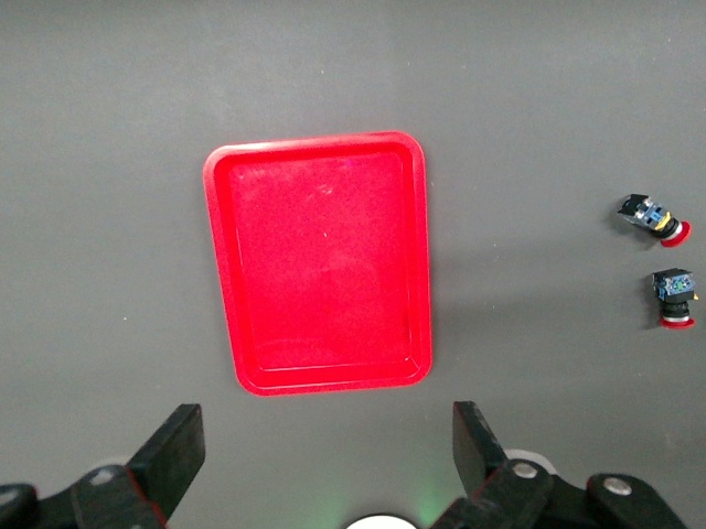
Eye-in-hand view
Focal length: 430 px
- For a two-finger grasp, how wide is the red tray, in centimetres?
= 26.2
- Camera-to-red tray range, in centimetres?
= 54.7
